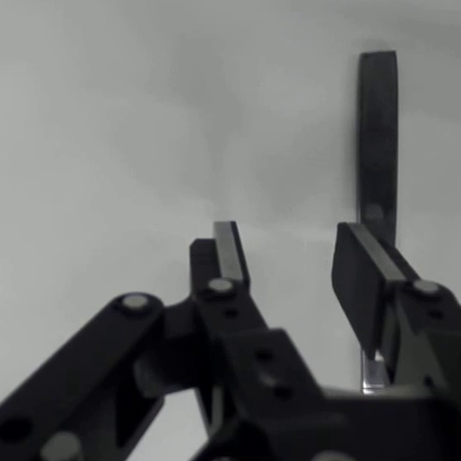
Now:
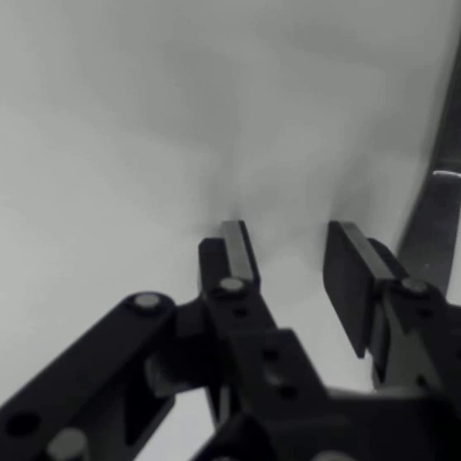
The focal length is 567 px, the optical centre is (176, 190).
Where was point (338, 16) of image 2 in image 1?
[278, 276]
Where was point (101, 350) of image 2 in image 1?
on the gripper
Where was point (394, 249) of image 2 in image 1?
hidden
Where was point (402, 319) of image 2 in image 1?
on the gripper
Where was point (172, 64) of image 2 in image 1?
hidden
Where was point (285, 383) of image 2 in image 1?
on the gripper
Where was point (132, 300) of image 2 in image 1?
on the gripper
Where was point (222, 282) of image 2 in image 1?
on the gripper
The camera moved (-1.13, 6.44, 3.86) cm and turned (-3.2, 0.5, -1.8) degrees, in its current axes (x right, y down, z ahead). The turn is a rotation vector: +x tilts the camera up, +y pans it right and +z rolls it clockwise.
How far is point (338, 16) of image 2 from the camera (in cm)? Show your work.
Same point in image 1: (278, 276)
Lens distortion: small
With the camera's turn undone = (278, 276) rotated by (3.2, -0.5, 1.8) degrees = (270, 247)
Shift in y = 247 - 16 = 231 px
Pixels from centre = 247 - 190 = 57 px
Depth = (focal length * move down - pixels from centre * move ahead) / shift = (567 * 6.44 - 57 * 3.86) / 231 = (3651.48 - 220.02) / 231 = 3431.46 / 231 = 14.9 cm
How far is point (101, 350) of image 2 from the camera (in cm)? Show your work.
Same point in image 1: it moves with the camera, so can't triangulate
Depth ≈ 10.3 cm
